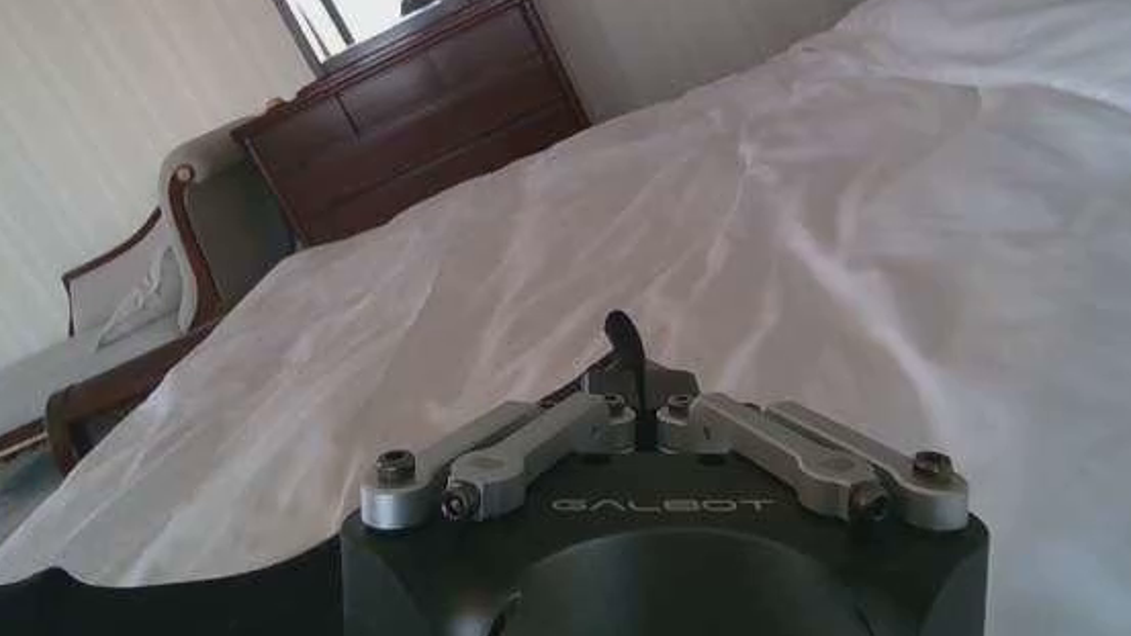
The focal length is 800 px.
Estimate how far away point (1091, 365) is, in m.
0.365
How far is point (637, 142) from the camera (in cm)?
117.0
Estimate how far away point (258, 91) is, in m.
3.242
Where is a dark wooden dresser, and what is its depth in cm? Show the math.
Location: (467, 97)
Edges: (275, 192), (554, 52)
Size in pixels = sqrt((554 - 275)**2 + (192 - 52)**2) = 312 px
Actual size ~ 112.2 cm
Depth = focal length * actual size / size in pixels = 800 * 112.2 / 312 = 287.7 cm
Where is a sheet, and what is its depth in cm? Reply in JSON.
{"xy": [962, 225], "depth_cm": 52.6}
